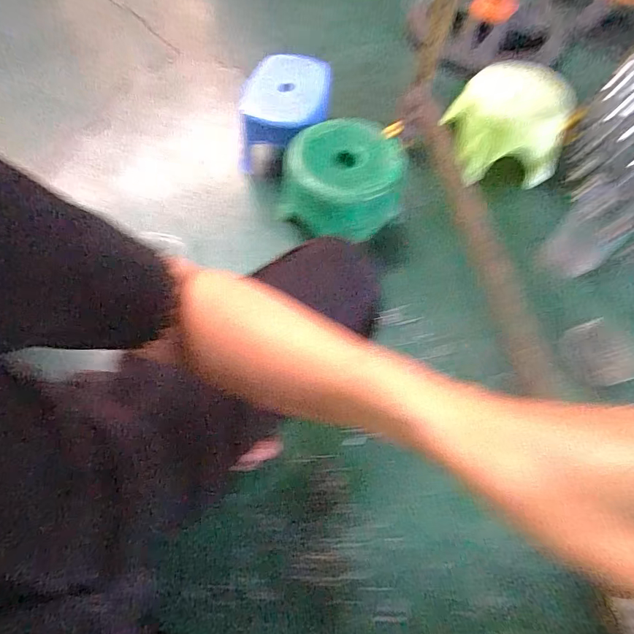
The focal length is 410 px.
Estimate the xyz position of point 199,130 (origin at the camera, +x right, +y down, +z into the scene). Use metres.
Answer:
(-0.288, -0.458, 1.001)

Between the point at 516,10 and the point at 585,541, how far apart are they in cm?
164.7

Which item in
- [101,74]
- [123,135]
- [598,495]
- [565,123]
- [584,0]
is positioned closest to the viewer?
[598,495]

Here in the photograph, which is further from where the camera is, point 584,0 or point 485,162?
point 584,0

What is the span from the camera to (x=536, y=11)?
1.363 meters

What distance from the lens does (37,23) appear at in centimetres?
142.3

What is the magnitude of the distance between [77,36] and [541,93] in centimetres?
146.7

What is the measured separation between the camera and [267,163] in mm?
897

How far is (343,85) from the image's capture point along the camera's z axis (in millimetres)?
1280

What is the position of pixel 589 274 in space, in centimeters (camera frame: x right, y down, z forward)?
(56.0, -8.8, 83.7)

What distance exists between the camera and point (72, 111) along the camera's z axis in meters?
1.032

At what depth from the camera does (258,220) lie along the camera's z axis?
35.00 inches

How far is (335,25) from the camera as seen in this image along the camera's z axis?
1439mm

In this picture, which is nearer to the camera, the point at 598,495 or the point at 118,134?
the point at 598,495

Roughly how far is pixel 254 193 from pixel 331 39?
2.815 ft

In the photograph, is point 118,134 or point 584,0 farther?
point 584,0

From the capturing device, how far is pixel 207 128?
39.55 inches

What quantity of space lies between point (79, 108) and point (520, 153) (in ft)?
3.533

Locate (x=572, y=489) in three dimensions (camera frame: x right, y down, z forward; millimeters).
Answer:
(86, 58, 137)

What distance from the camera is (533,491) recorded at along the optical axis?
143 millimetres

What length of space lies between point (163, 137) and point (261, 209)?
0.360 meters

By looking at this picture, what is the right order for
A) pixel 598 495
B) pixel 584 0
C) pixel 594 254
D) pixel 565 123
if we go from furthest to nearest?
pixel 584 0 → pixel 565 123 → pixel 594 254 → pixel 598 495
